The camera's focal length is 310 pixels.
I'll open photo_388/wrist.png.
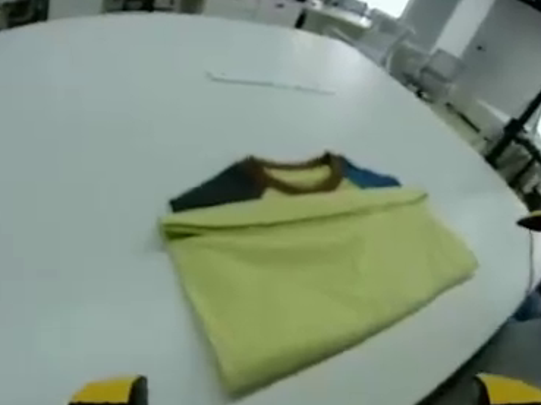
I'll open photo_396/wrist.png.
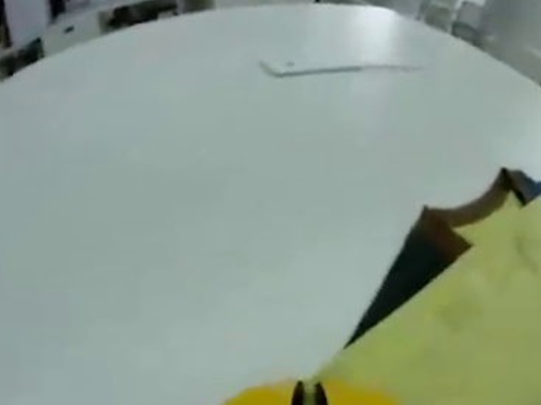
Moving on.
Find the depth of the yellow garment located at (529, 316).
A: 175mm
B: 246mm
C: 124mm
C
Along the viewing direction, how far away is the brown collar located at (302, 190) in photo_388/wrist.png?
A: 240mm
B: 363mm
B
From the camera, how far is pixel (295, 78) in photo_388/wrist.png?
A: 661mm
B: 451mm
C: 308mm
A
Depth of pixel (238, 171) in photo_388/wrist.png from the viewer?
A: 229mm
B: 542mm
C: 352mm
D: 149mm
C
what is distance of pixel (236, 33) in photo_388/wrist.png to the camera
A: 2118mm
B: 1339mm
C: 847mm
C
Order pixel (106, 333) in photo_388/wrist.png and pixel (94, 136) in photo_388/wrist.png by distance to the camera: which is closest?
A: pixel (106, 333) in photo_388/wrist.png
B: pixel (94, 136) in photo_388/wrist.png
A
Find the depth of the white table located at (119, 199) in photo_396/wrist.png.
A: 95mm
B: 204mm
B
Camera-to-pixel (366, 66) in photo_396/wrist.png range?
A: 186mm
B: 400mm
B
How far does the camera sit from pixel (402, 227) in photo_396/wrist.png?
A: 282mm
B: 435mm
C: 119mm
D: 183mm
D
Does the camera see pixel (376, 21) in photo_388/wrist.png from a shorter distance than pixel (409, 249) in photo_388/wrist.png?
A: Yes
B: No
B
